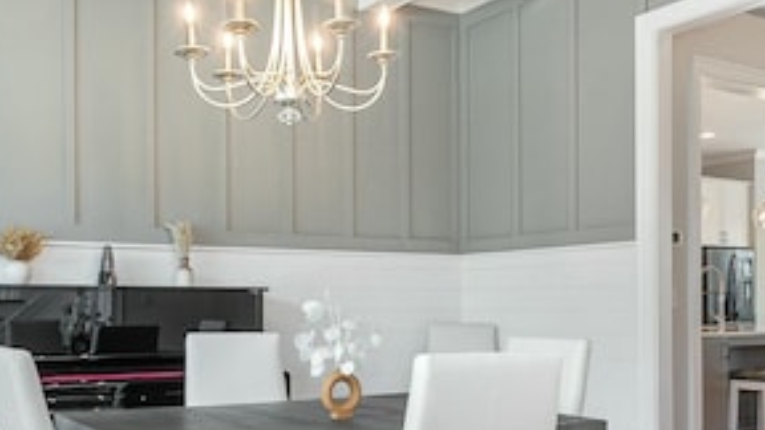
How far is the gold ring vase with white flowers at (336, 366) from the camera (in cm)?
262.1
